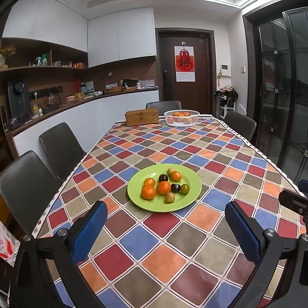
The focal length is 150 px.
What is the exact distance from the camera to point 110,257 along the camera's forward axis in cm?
24.3

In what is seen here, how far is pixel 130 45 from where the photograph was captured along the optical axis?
1.616 meters

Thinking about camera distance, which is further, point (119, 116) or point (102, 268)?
point (119, 116)

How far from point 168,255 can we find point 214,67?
2.579m

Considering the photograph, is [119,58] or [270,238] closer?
[270,238]

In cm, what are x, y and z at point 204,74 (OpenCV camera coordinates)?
(85.3, -142.9, 219.7)

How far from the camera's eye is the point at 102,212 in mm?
103

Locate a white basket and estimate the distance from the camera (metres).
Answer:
(181, 117), 0.928 metres

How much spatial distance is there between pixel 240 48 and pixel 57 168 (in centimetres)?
264.5

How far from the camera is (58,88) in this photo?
1.502 m

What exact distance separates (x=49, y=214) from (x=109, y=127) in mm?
1956

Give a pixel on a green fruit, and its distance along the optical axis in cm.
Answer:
[185, 188], 38.7 cm

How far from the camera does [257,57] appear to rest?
4.146ft

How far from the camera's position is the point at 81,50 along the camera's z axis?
1.464m

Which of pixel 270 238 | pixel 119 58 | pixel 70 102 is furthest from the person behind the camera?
pixel 119 58

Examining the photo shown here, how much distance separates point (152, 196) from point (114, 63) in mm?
2142

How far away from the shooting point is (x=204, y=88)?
231.7cm

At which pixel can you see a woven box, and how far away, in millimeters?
[141, 116], 1080 millimeters

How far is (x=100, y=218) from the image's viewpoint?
0.100 metres

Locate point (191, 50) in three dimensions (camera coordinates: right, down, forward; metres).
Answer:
(0.608, -1.819, 2.006)
